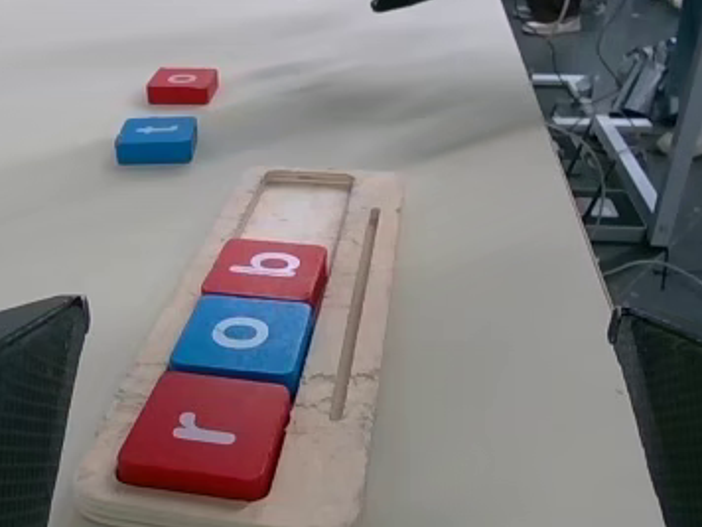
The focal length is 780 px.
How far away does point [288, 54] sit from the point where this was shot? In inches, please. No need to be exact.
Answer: Roughly 17 inches.
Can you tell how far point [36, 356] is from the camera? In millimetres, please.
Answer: I'd estimate 81 millimetres.
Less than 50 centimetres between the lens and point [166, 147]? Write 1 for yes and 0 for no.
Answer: 1
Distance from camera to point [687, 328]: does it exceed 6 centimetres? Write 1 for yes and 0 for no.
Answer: 1
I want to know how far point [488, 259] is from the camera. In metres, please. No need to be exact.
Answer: 0.24 metres.
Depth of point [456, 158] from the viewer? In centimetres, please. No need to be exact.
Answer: Depth: 31 centimetres.
